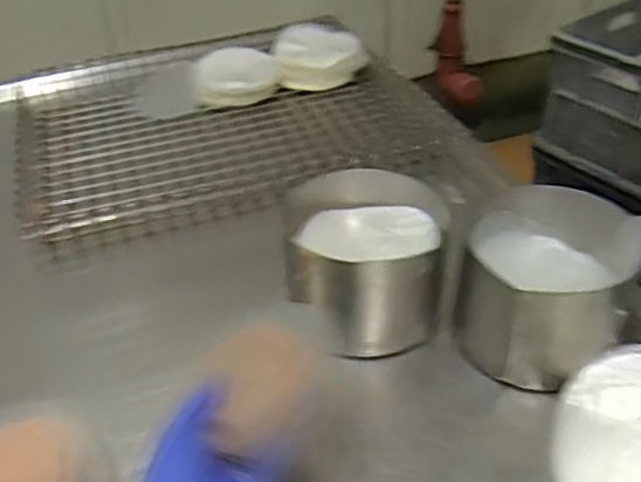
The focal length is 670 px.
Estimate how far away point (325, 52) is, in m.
1.002
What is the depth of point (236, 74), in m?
0.959
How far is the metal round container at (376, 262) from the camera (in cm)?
61.2
